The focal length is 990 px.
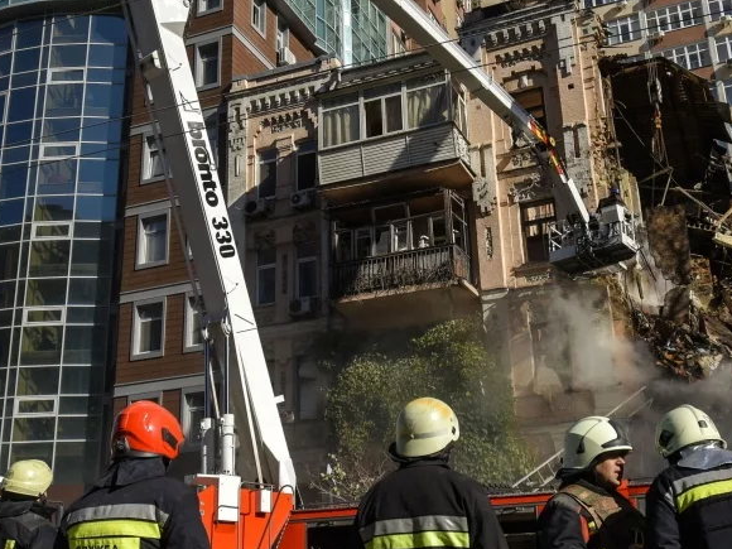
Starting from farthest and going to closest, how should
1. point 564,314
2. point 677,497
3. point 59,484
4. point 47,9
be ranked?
point 47,9, point 59,484, point 564,314, point 677,497

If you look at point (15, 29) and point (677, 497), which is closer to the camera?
point (677, 497)

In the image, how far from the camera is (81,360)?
2924cm

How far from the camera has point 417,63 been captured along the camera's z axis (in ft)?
85.8

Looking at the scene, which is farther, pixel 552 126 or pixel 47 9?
pixel 47 9

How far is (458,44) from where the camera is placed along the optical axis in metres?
25.4

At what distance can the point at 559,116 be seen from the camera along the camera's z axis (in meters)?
24.8

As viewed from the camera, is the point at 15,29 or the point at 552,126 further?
the point at 15,29

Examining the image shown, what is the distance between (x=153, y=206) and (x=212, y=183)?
17.4 m

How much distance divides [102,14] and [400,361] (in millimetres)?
16932

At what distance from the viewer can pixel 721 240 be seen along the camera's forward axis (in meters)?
26.2

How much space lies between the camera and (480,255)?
24824 mm

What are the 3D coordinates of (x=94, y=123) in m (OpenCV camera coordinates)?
(-8.62, -4.83, 31.69)

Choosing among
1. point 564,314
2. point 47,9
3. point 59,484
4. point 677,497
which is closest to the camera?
point 677,497

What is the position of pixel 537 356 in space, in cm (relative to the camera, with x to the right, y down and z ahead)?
(403, 192, 2316)

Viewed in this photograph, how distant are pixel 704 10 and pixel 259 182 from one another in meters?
27.9

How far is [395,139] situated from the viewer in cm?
2542

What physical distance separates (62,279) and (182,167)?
18.3 meters

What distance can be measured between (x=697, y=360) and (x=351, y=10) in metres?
22.6

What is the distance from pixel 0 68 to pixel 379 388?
60.0 ft

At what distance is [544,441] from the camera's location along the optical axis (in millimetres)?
21987

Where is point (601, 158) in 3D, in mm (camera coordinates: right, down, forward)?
(5919, -2917, 24594)

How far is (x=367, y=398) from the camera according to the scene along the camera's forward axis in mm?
23329
